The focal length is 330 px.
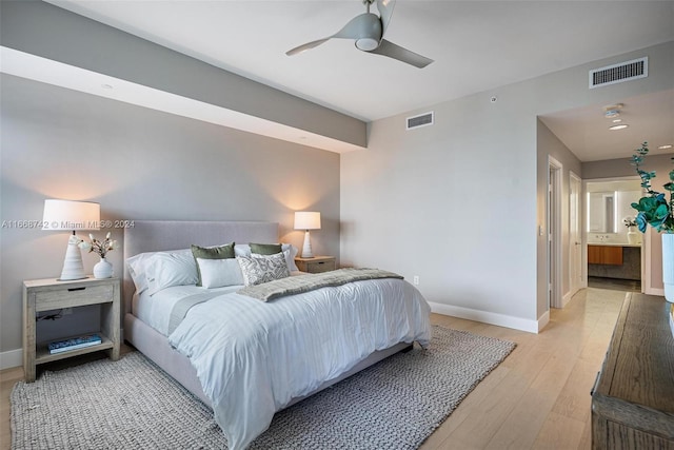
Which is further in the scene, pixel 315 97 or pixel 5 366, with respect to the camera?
pixel 315 97

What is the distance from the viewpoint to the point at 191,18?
2656 millimetres

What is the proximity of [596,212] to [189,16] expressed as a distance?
9.29 meters

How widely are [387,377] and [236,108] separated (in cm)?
314

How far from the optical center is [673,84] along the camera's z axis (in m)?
2.94

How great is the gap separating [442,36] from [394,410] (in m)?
3.04

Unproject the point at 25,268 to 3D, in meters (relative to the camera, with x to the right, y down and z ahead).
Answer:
(-2.71, 0.38, 2.84)

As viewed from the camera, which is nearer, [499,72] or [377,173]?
[499,72]

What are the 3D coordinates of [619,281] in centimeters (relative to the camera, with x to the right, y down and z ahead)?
(615, 124, 710)

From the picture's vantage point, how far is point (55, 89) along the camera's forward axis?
299 cm

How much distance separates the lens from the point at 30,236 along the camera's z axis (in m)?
2.86

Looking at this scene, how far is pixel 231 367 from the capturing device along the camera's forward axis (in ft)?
5.76

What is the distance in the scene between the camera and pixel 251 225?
432 centimetres

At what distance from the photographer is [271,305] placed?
2131mm

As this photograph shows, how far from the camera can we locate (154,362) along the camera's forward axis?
109 inches

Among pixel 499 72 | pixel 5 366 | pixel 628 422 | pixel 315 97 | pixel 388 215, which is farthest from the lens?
pixel 388 215

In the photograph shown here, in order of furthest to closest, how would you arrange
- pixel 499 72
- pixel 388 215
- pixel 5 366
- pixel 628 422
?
1. pixel 388 215
2. pixel 499 72
3. pixel 5 366
4. pixel 628 422

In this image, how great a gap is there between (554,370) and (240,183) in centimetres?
395

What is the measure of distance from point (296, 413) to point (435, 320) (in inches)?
101

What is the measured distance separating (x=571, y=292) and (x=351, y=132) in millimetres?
4590

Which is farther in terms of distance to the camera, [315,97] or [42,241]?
[315,97]

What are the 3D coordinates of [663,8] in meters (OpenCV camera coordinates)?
(2.49, -1.65, 2.49)

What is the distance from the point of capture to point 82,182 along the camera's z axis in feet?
10.3
